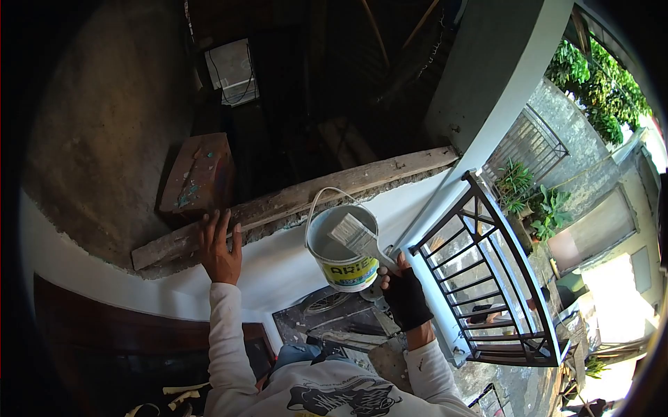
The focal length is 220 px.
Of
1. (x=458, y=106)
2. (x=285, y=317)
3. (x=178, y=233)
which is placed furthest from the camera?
(x=285, y=317)

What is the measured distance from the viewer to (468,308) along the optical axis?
215.8 centimetres

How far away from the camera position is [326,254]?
2.187 feet

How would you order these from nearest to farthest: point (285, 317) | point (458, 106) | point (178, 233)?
point (178, 233)
point (458, 106)
point (285, 317)

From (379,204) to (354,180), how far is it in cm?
18.1

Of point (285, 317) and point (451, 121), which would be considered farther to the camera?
point (285, 317)

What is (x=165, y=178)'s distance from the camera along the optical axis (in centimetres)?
65.7

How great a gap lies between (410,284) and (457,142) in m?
0.513

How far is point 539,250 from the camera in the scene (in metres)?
2.695

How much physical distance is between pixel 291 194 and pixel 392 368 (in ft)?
1.652

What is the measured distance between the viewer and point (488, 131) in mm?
548

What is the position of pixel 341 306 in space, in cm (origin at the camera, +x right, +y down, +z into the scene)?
(-6.5, 88.4, 208.5)

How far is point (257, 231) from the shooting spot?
532mm

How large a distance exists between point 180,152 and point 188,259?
502 mm

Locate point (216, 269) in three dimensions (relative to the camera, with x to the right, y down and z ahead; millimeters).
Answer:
(-280, 106, 389)

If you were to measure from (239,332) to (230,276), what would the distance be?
12.8 centimetres

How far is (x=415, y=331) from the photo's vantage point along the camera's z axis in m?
0.414

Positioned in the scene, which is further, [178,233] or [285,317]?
[285,317]

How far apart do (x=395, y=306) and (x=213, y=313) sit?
0.410m

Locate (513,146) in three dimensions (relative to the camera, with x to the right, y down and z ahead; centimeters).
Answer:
(295.2, -131.7, 279.8)

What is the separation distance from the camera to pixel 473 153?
2.165 feet

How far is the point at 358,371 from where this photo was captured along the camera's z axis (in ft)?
1.222

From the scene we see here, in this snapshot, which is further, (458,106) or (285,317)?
(285,317)
